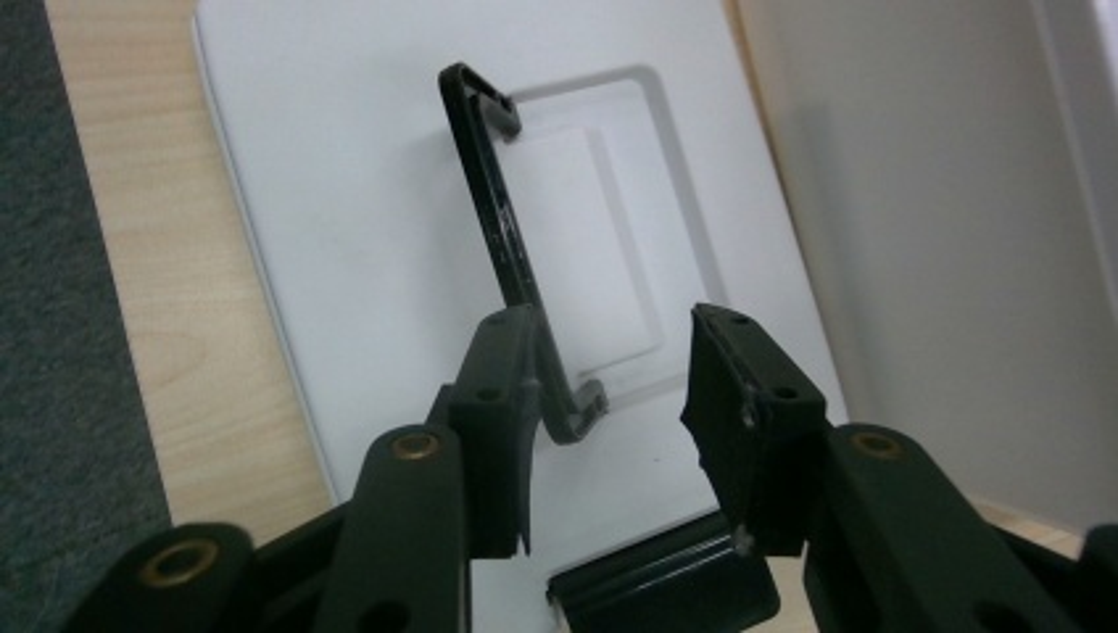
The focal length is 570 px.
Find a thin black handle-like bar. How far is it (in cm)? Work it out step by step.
Pixel: (478, 109)
Edges: (466, 63), (582, 436)
Apparent span = √((582 - 466)² + (436 - 63)²) = 391 px
Real span ≈ 10.7 cm
Distance from the camera = focal length × real span / apparent span = 570 × 10.7 / 391 = 15.6 cm
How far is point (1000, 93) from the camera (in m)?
0.14
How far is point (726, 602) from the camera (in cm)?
18.0
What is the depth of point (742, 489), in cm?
8.0
